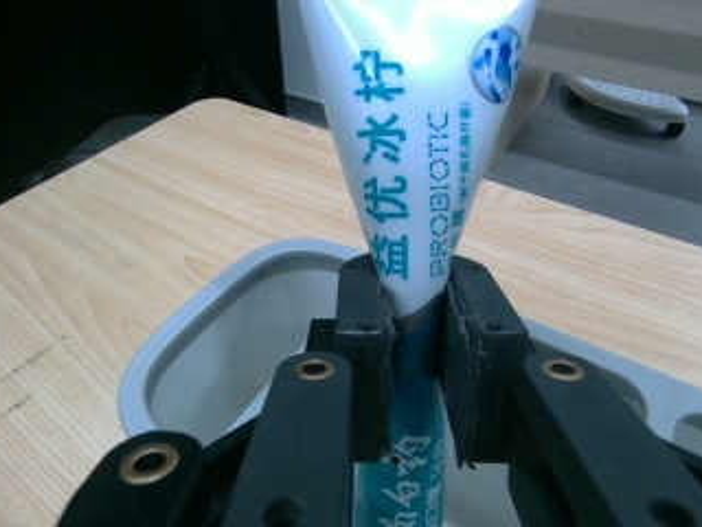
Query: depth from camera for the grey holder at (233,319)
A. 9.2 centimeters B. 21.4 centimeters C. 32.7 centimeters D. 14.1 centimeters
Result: D. 14.1 centimeters
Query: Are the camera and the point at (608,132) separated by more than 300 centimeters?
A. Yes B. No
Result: B. No
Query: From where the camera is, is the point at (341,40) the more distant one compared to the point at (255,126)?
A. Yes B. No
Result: B. No
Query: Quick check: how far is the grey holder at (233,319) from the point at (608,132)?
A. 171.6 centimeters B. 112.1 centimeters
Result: A. 171.6 centimeters
